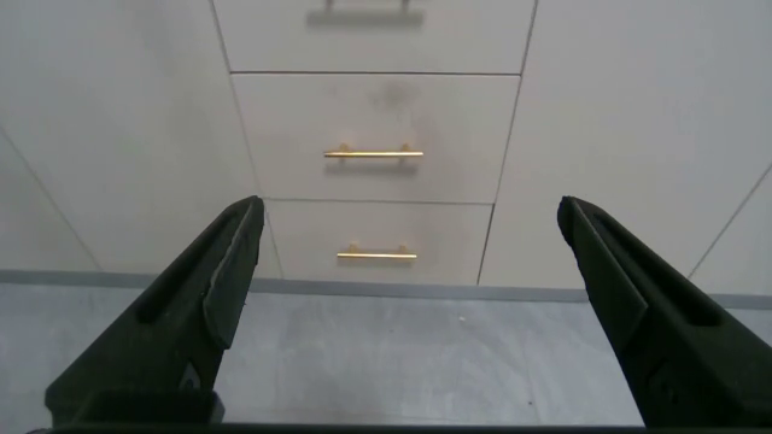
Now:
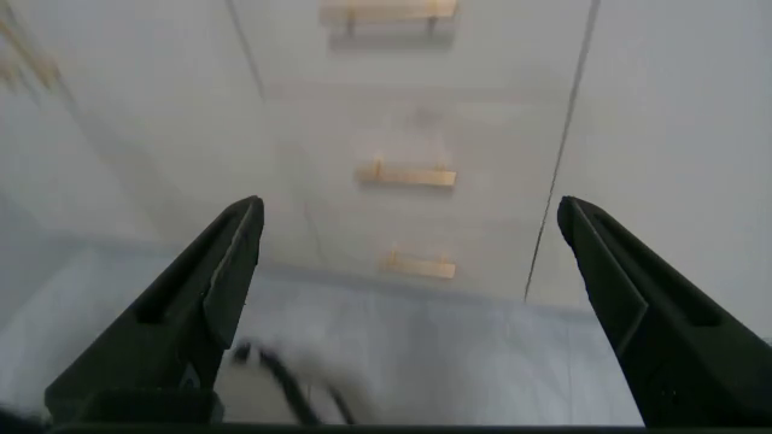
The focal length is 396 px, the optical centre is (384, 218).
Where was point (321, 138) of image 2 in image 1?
[289, 122]
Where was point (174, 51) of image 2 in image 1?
[135, 28]
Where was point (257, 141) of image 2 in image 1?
[218, 129]
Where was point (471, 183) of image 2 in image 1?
[432, 163]
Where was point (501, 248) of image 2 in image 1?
[457, 229]
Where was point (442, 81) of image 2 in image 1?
[411, 61]
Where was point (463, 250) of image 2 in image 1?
[422, 234]
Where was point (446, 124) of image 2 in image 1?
[413, 103]
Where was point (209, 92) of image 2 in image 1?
[169, 74]
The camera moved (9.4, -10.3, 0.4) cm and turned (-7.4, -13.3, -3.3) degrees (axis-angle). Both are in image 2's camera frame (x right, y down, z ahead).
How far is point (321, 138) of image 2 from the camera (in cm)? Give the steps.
In image 1: (289, 122)
Lens distortion: small
Without the rotation = (289, 122) rotated by (7.4, 13.3, 3.3) degrees = (388, 66)
Disparity in y = 66 - 138 = -72 px
Pixels from centre = 66 - 218 = -152 px
Depth = (focal length * move down - pixels from centre * move ahead) / disparity = (396 * (-10.3) - (-152) * 0.4) / (-72) = (-4078.8 - (-60.8)) / (-72) = -4018 / (-72) = 55.8 cm
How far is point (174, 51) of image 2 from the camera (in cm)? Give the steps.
In image 1: (135, 28)
Lens distortion: small
Without the rotation = (135, 28) rotated by (7.4, 13.3, 3.3) degrees = (248, -26)
Disparity in y = -26 - 51 = -77 px
Pixels from centre = -26 - 218 = -244 px
Depth = (focal length * move down - pixels from centre * move ahead) / disparity = (396 * (-10.3) - (-244) * 0.4) / (-77) = (-4078.8 - (-97.6)) / (-77) = -3981.2 / (-77) = 51.7 cm
